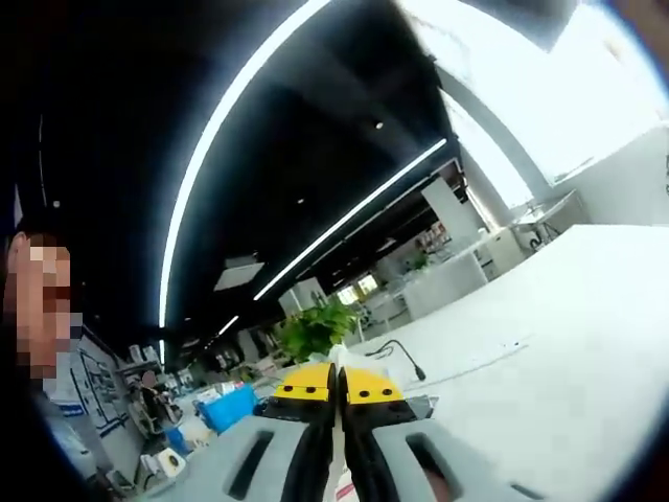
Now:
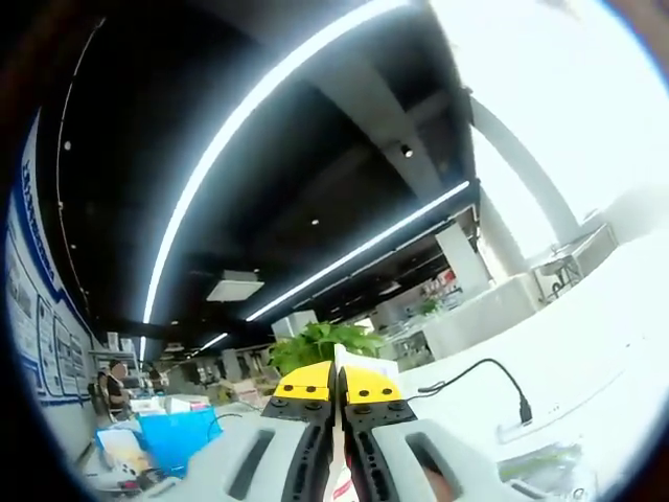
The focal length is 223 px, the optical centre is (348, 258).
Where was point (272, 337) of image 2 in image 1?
[281, 310]
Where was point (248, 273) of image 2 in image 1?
[248, 257]
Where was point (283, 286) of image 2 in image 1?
[283, 261]
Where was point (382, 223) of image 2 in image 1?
[365, 189]
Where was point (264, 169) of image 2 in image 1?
[245, 165]
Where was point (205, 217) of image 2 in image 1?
[199, 218]
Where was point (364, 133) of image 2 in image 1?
[332, 114]
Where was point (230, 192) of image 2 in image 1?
[217, 192]
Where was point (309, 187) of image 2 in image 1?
[290, 171]
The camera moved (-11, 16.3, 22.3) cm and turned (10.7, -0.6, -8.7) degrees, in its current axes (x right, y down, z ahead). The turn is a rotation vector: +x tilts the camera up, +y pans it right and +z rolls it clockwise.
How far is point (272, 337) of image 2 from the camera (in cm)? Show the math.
Same point in image 1: (281, 310)
Lens distortion: too large to triangulate
Estimated depth ≈ 493.8 cm
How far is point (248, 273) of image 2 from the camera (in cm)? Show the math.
Same point in image 1: (248, 257)
Lens distortion: too large to triangulate
Estimated depth ≈ 376.1 cm
